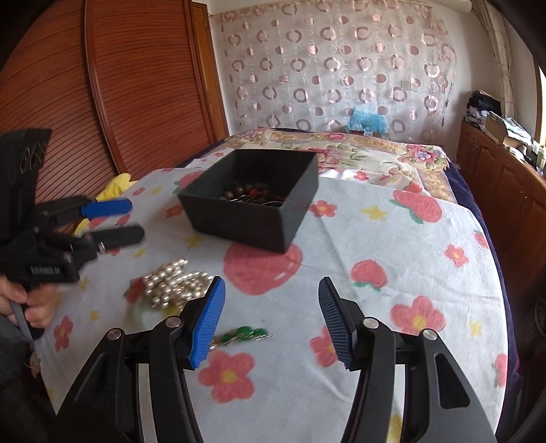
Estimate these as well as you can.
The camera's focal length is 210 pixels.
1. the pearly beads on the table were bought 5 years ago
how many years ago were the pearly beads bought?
they were bought 5 years ago.
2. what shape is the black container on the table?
it's a rectangular box with an open top.
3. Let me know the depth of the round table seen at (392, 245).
194 mm
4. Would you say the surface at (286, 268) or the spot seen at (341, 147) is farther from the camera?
the spot seen at (341, 147)
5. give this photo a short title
beads on a flowery tablecloth
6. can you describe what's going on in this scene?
a table with a white flowery cloth holds an open black box with dark beads inside, plus a pile of pearly beads and a small green beaded strand. black gripper parts with blue pads reach in from the left and the bottom, and a hand is at the left edge. behind the table there's a patterned curtain, with wooden furniture on both sides of the room.
